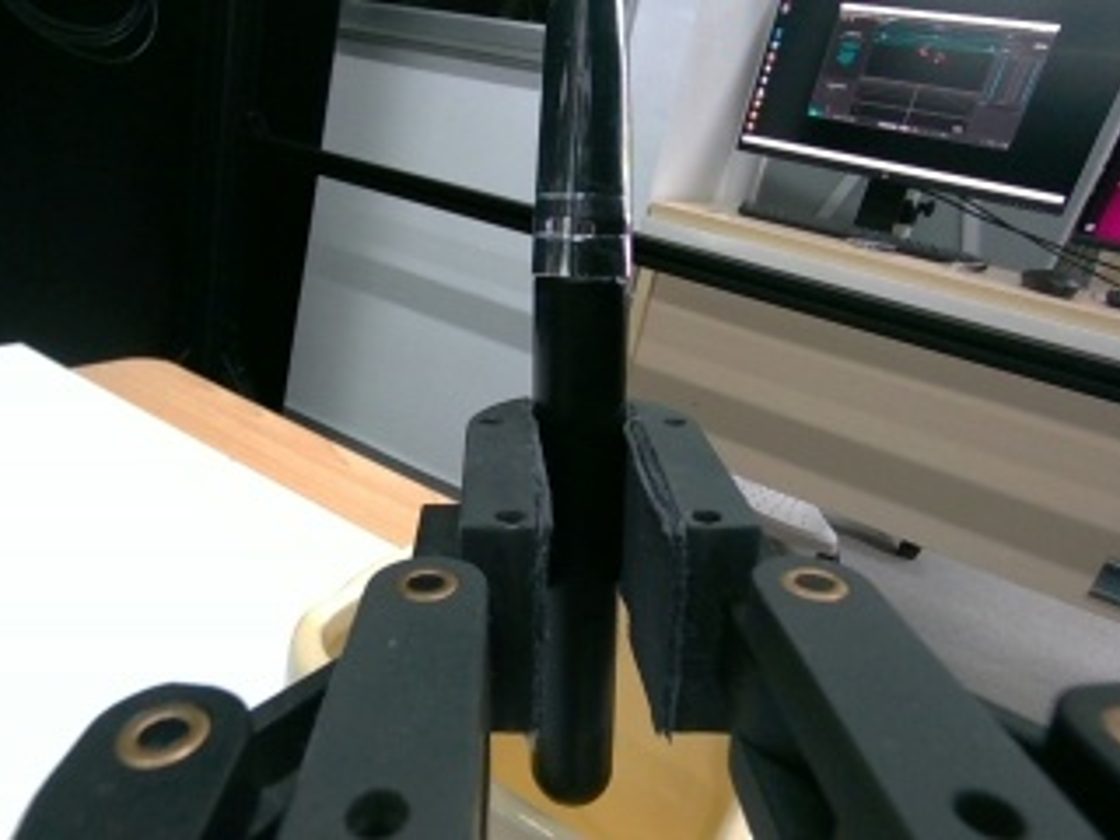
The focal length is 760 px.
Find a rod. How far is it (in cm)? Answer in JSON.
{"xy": [582, 218], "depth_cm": 9.5}
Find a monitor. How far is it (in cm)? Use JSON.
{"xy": [943, 96], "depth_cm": 139.6}
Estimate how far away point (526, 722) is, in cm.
8.3
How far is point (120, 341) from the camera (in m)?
1.306
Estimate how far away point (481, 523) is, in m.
0.078
